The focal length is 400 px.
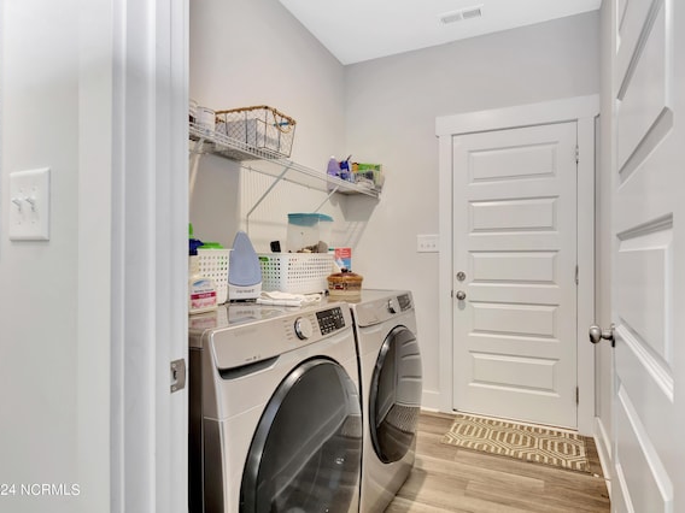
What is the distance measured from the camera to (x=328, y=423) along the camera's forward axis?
1187 mm

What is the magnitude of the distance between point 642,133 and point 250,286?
1267mm

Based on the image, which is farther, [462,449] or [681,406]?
[462,449]

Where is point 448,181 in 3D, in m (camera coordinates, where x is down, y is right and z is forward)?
(-0.50, 0.71, 2.66)

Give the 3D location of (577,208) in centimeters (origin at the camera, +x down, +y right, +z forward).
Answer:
(-28, 140, 235)

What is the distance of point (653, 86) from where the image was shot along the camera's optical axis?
0.66 metres

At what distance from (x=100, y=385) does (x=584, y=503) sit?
199 cm

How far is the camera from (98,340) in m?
0.57

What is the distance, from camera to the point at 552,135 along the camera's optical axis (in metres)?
2.40

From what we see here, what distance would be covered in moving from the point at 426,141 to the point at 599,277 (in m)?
1.38

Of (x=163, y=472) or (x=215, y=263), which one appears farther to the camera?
(x=215, y=263)

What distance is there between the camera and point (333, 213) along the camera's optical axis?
286 cm

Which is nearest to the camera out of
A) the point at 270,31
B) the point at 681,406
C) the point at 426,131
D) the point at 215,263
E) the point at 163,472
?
the point at 681,406

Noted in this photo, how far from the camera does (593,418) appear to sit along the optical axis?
229cm

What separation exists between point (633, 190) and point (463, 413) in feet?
7.11

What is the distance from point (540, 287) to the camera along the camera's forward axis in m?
2.45

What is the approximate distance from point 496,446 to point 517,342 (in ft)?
2.12

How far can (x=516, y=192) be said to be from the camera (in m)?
2.49

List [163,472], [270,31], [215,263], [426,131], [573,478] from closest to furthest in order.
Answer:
[163,472], [215,263], [573,478], [270,31], [426,131]

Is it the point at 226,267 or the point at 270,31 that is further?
the point at 270,31

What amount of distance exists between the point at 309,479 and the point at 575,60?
2.64 m

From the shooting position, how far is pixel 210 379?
88 centimetres

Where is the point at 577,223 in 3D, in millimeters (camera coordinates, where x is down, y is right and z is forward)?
(-199, 1406, 2350)
